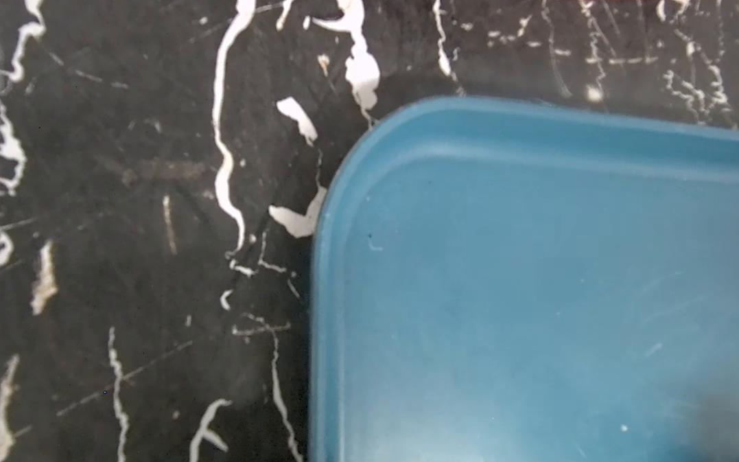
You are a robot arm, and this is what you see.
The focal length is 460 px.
Depth-wise, which is further back, the spot at (19,207) or the spot at (391,102)? Answer in a sentence. Answer: It would be the spot at (391,102).
Depth-wise, which is further back, the spot at (660,377) or the spot at (423,414)? Answer in a sentence. Answer: It would be the spot at (660,377).
what depth is the spot at (582,233) at
Report lengths in centimeters. Tell me briefly. Answer: Roughly 12.5 centimetres.
How much distance separates the camera from the spot at (617,289) (centimeters)? Tell me briefly. Answer: Roughly 12.7 centimetres.
Along the viewing direction, how far away is the spot at (707,154) (centimeters)? Tell me briefly. Answer: About 14.1 centimetres from the camera.
